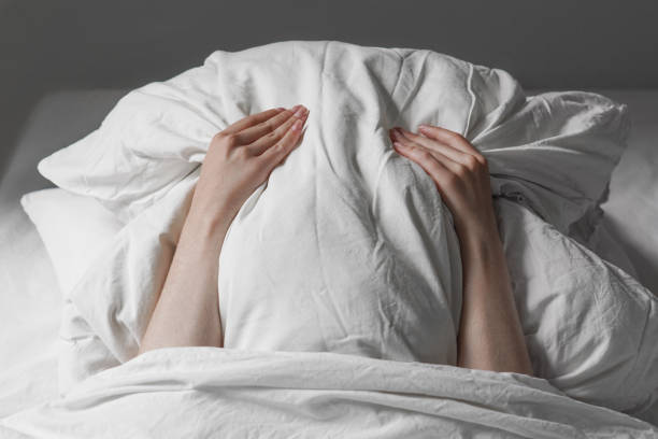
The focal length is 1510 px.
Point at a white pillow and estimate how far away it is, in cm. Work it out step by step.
Pixel: (353, 110)
Opposite edges: (47, 157), (628, 123)
Span in pixels = sqrt((628 - 47)^2 + (157 - 123)^2) = 582 px
True span ≈ 70.0 cm
Distance = focal length * true span / span in pixels = 1510 * 70.0 / 582 = 181.6 cm
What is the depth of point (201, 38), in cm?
253.5
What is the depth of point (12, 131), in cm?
244.8
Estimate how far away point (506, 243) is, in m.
1.710
